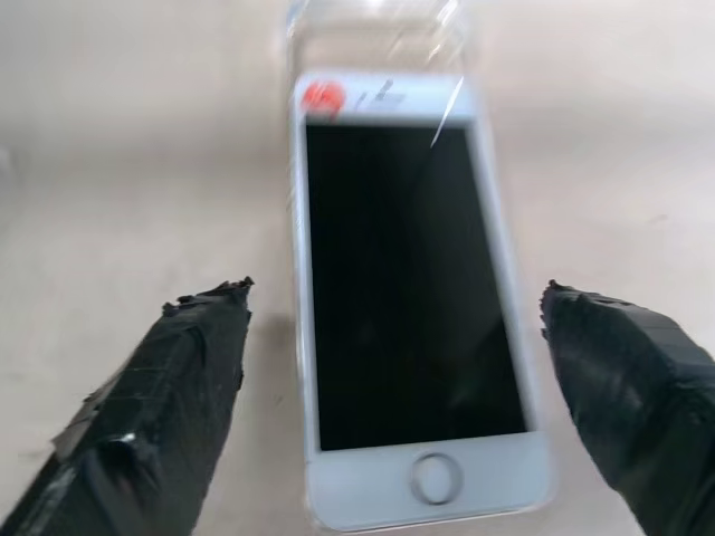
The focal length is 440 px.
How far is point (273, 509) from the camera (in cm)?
9.8
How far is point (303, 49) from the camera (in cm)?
14.4
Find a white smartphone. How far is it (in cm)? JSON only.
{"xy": [422, 434], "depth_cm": 10.6}
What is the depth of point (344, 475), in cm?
10.3
